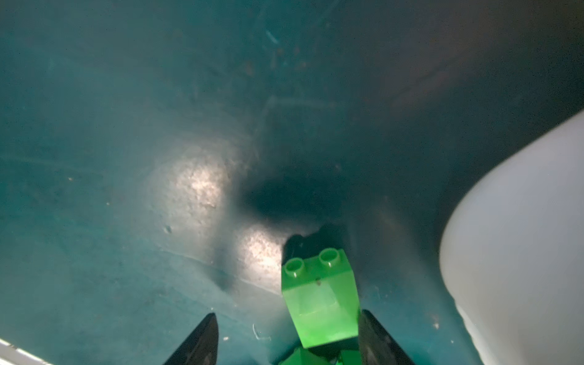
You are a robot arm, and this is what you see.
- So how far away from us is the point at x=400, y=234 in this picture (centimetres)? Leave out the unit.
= 9.7
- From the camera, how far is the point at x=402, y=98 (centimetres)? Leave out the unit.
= 8.0
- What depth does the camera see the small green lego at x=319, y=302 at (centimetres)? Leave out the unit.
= 8.8
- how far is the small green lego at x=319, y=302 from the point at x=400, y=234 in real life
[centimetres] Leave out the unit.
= 4.8
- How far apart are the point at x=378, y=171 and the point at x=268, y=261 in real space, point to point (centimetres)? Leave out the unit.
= 6.3
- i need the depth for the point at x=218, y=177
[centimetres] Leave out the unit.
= 8.5
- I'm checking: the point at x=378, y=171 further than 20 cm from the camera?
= no
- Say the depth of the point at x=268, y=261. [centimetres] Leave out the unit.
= 9.8
